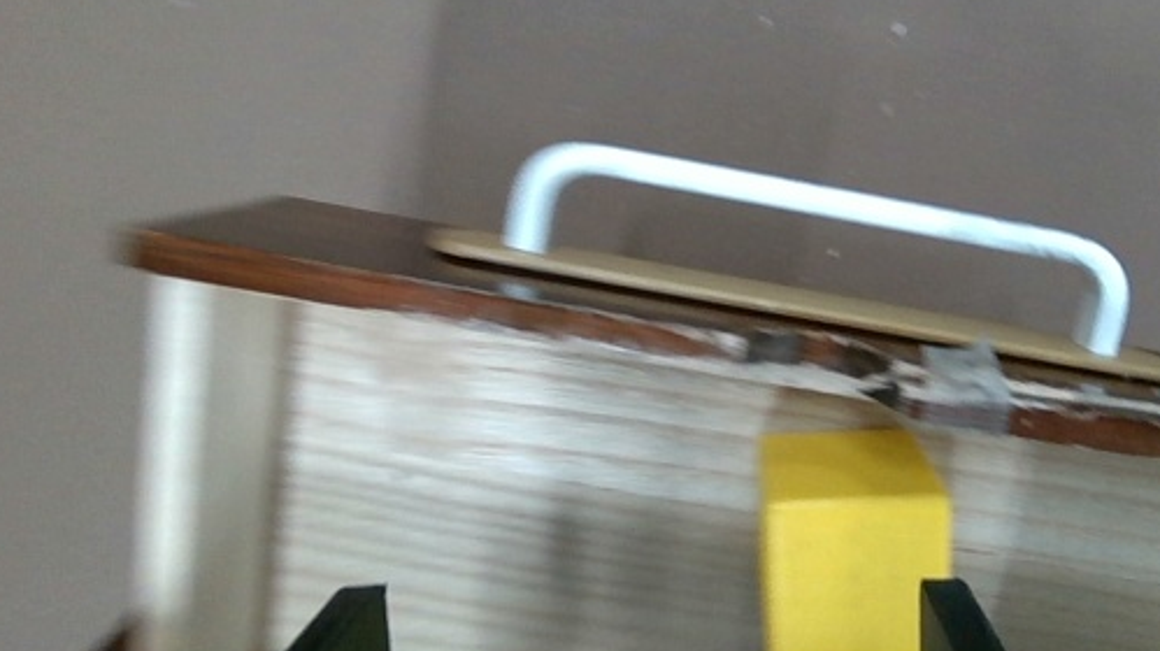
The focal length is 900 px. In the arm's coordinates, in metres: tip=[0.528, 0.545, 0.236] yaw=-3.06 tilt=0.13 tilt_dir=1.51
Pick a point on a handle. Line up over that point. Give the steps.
Handle: at (814, 210)
Where the gripper would land: (683, 383)
Offset right in the picture ≈ 0.035 m
Offset up in the picture ≈ 0.057 m
Picture right, in the arm's axes = (cos(yaw), sin(yaw)) = (cos(-3.06), sin(-3.06)) = (-0.997, -0.082)
Picture up, in the arm's axes = (-sin(yaw), cos(yaw)) = (0.082, -0.997)
Move = offset right · picture right + offset up · picture up = 0.035 · (-0.997, -0.082) + 0.057 · (0.082, -0.997) = (-0.030, -0.060) m
New position = tip + move = (0.528, 0.545) + (-0.030, -0.060) = (0.498, 0.485) m
Length of the move = √((-0.030)² + (-0.060)²) = 0.067 m
Lined up to begin with (within 0.02 m)? 0.067 ≥ 0.02, so no
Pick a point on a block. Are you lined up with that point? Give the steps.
Block: at (854, 547)
Where the gripper would land: (683, 383)
Offset right in the picture ≈ 0.044 m
Offset up in the picture ≈ -0.026 m
Picture right, in the arm's axes = (cos(yaw), sin(yaw)) = (cos(-3.06), sin(-3.06)) = (-0.997, -0.082)
Picture up, in the arm's axes = (-sin(yaw), cos(yaw)) = (0.082, -0.997)
Move = offset right · picture right + offset up · picture up = 0.044 · (-0.997, -0.082) + (-0.026) · (0.082, -0.997) = (-0.046, 0.022) m
New position = tip + move = (0.528, 0.545) + (-0.046, 0.022) = (0.482, 0.567) m
Length of the move = √((-0.046)² + 0.022²) = 0.051 m
Lined up (within 0.02 m)? 0.051 ≥ 0.02, so no
